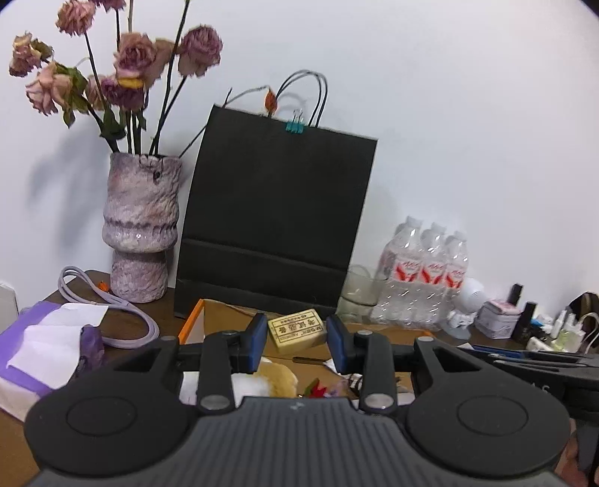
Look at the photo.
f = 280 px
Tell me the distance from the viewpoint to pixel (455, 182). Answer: 52.0 centimeters
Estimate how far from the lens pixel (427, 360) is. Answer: 7.7 centimeters
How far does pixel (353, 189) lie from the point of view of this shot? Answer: 38.8 centimeters
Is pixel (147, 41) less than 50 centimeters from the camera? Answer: Yes
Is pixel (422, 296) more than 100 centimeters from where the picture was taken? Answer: No
